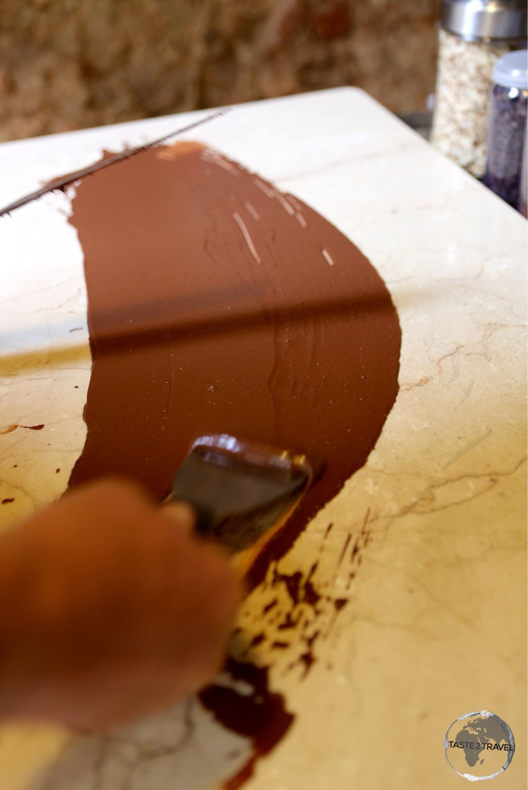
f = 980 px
Input: Can the hand, opened 1.5 inches, get around the metal scraper at pixel (x=241, y=491)?
Output: No
